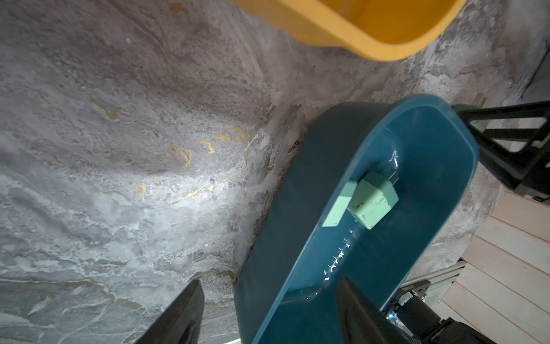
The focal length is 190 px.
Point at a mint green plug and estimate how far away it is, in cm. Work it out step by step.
Pixel: (375, 198)
Endpoints: (354, 216), (389, 181)
Size in the image = √((389 − 354)² + (216 − 181)²) = 49 px
Actual size ≈ 4.7 cm
Depth = focal length × actual size ÷ size in the image = 190 × 4.7 ÷ 49 = 18.2 cm
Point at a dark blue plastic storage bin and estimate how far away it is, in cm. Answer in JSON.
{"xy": [411, 136], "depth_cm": 17.8}
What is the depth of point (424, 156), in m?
0.19
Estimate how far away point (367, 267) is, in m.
0.23
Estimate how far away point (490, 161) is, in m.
0.18
